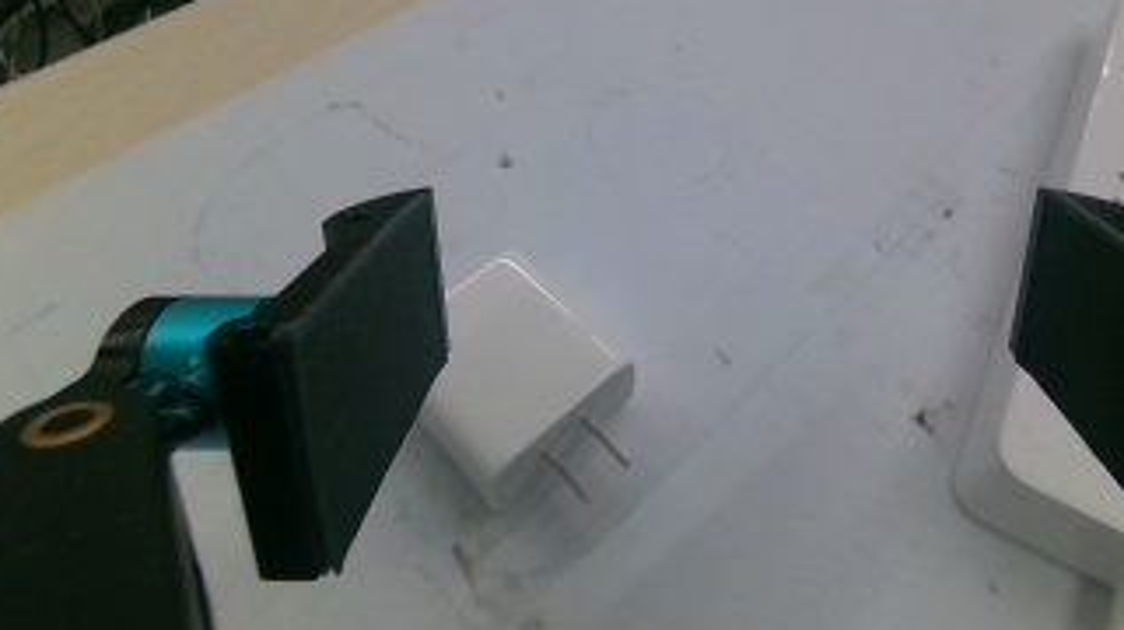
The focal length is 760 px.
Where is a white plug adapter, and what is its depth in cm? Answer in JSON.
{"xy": [530, 386], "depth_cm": 18.5}
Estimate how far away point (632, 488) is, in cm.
19.6
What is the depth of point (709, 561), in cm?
18.6
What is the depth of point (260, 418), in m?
0.068
